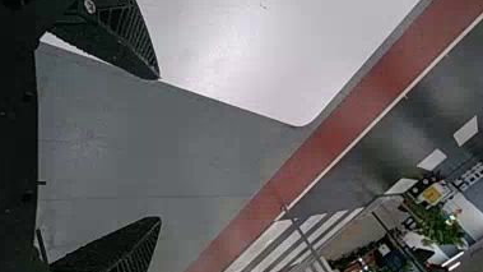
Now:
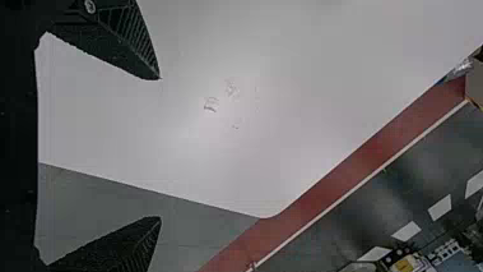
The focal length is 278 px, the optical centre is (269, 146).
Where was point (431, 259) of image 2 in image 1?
[458, 185]
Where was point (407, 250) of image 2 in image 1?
[433, 179]
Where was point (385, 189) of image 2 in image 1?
[406, 118]
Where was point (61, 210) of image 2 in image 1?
[100, 173]
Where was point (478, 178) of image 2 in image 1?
out of view
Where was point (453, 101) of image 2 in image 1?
[477, 6]
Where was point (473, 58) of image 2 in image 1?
out of view
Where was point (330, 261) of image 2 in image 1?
[358, 197]
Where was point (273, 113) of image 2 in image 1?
out of view
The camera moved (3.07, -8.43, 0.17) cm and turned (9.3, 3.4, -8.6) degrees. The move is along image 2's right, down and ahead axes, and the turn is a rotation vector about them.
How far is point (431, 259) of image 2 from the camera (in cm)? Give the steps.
Match in image 1: (458, 185)
Lens distortion: small
With the camera's turn undone = (458, 185) rotated by (-9.3, -3.4, 8.6) degrees = (431, 257)
Parallax in y = 257 − 259 = -2 px, too small to triangulate
Depth by eye ≈ 1301.6 cm
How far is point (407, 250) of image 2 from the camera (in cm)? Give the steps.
Match in image 1: (433, 179)
Lens distortion: small
With the camera's turn undone = (433, 179) rotated by (-9.3, -3.4, 8.6) degrees = (407, 248)
Parallax in y = 248 − 250 = -2 px, too small to triangulate
Depth by eye ≈ 814.0 cm
